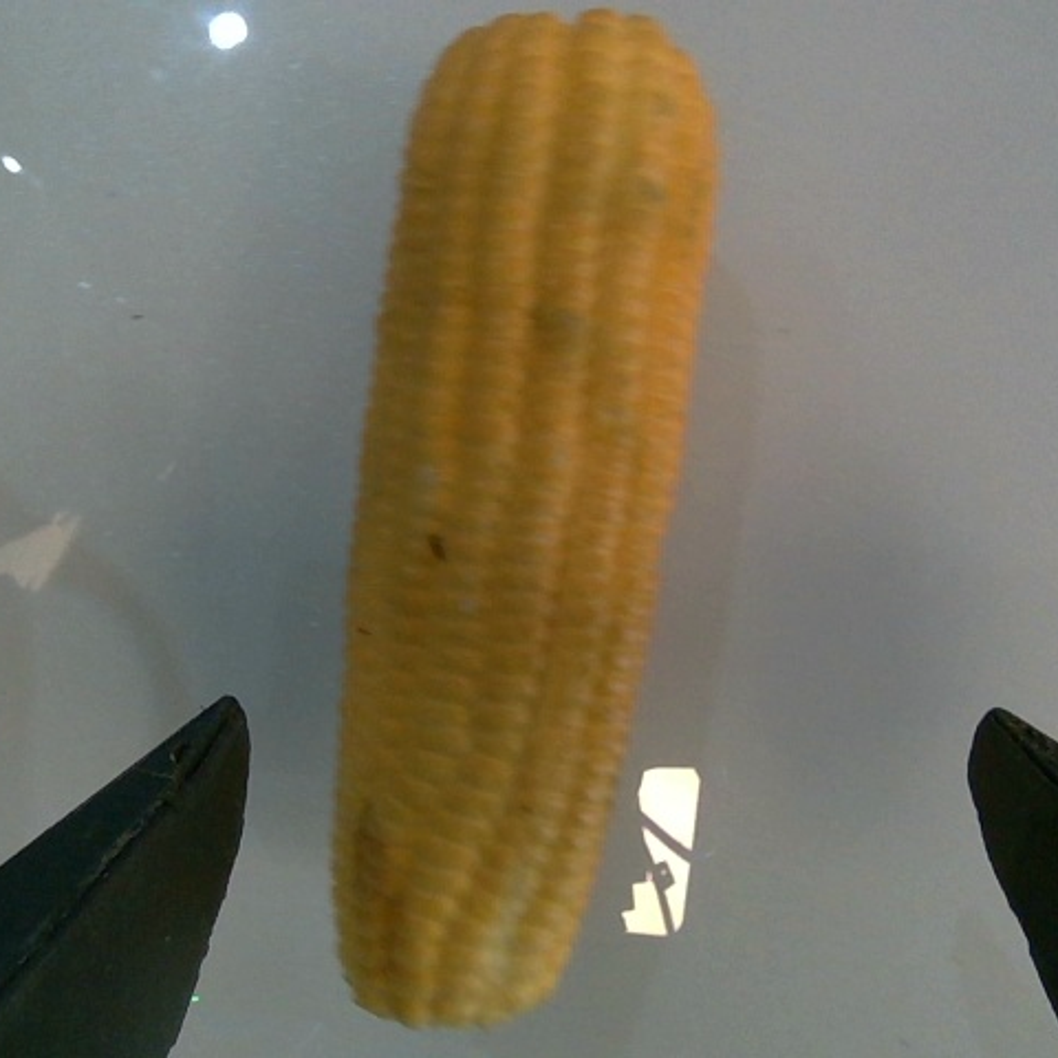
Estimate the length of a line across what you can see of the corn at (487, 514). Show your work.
Physical size: about 4.5 cm
Edges: (359, 497), (661, 538)
Size in the image = sqrt((661 - 359)^2 + (538 - 497)^2) = 305 px
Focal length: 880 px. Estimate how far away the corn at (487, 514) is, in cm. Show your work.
Distance from the camera = focal length * physical size / size in the image = 880 * 4.5 / 305 = 13.0 cm
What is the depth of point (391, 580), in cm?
12.3
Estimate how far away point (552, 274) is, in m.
0.12
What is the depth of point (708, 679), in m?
0.17
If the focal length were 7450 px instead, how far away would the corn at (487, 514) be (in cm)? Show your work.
Distance from the camera = focal length * physical size / size in the image = 7450 * 4.5 / 305 = 109.9 cm
